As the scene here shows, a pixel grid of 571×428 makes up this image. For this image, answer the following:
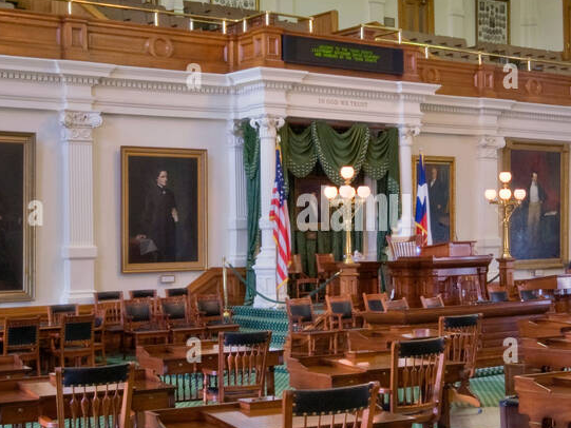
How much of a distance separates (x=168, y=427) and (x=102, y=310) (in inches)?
405

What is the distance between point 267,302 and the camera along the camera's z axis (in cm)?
1685

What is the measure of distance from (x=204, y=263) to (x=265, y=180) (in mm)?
1822

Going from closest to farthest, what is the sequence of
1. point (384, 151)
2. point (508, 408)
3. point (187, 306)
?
point (508, 408) → point (187, 306) → point (384, 151)

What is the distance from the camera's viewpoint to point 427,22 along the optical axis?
85.8ft

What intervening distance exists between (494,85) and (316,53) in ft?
16.5

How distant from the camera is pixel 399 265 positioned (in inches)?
585

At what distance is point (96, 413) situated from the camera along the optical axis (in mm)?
6499

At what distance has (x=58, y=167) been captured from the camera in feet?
53.3

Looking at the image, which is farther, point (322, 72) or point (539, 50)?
point (539, 50)

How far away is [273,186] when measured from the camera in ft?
56.0

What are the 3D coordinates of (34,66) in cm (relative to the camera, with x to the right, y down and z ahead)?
(-382, -224, 1578)

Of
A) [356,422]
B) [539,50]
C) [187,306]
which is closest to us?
[356,422]

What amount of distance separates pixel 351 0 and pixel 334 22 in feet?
16.0

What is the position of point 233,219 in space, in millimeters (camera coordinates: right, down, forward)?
(-895, 109, 17791)

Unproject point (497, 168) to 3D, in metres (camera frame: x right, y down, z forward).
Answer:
(4.44, -0.96, 20.83)

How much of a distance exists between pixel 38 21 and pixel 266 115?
3.88 metres

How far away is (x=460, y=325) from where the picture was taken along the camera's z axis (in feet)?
29.9

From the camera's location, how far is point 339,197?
56.0 ft

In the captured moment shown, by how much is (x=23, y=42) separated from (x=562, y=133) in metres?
11.8

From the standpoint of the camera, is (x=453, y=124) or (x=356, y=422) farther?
(x=453, y=124)

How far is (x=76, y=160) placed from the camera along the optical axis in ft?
53.1

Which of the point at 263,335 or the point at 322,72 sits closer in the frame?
the point at 263,335
